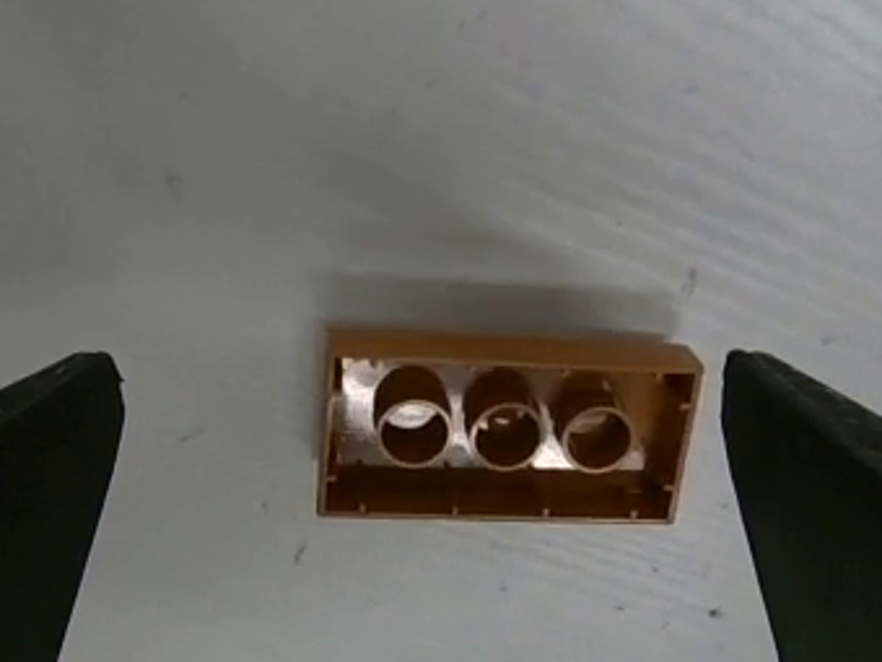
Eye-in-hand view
Operator: Report the distance the brown brick at (509, 427) lies ahead of the fingertips along the gripper's heading.
A. 5 cm B. 1 cm C. 10 cm D. 2 cm
Robot: B
Operator: From the wrist camera, does the brown brick at (509, 427) show up left or right of the gripper?
A. left B. right
Robot: B
